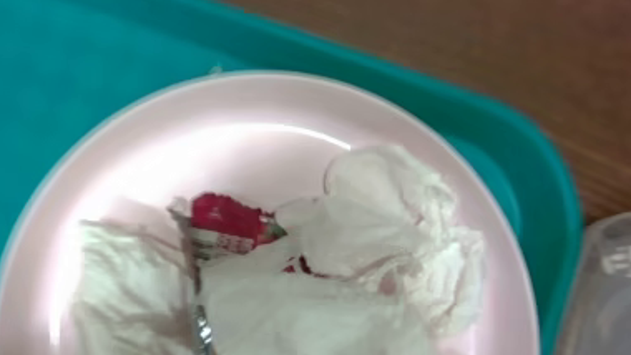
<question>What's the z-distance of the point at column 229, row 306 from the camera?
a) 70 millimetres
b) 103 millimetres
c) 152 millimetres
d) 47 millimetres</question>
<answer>c) 152 millimetres</answer>
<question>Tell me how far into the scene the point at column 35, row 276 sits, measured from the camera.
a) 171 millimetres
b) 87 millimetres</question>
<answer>a) 171 millimetres</answer>
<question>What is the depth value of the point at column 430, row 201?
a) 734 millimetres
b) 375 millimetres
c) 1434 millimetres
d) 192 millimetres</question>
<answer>d) 192 millimetres</answer>
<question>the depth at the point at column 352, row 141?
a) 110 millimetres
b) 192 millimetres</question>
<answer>b) 192 millimetres</answer>
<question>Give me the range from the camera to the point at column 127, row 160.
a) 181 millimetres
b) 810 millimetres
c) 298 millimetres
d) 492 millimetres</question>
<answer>a) 181 millimetres</answer>
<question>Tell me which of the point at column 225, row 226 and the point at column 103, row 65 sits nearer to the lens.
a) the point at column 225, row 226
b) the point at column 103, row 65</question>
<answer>a) the point at column 225, row 226</answer>
